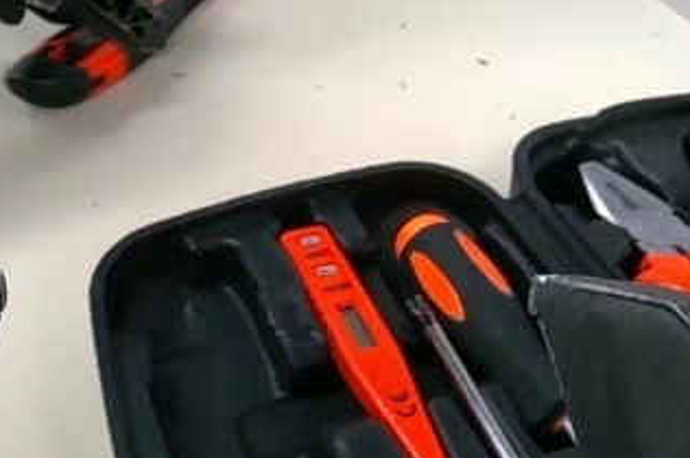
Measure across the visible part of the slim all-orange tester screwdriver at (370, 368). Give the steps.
True span ~ 1.9 cm
Opposite edges: (345, 381), (402, 353)
Span in the image = sqrt((402 - 345)**2 + (381 - 353)**2) = 64 px
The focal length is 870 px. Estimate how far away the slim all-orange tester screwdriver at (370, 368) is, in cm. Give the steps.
Depth = focal length * true span / span in the image = 870 * 1.9 / 64 = 25.8 cm
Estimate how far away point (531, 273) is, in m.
0.266
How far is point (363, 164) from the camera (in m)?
0.344
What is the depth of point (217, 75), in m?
0.395
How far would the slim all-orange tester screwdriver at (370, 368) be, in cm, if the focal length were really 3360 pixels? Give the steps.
Depth = focal length * true span / span in the image = 3360 * 1.9 / 64 = 99.8 cm
